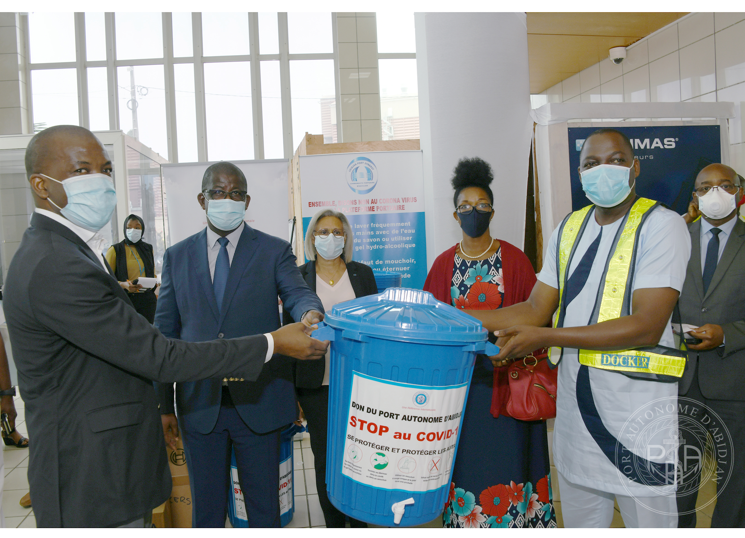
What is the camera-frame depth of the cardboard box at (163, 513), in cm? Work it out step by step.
Opposite edges: (167, 500), (167, 527)
Real size across the line of sight ≈ 13.3 cm
Apparent size = 527 − 500 = 27 px
Focal length ≈ 500 px
Distance = focal length × real size / apparent size = 500 × 13.3 / 27 = 246.3 cm
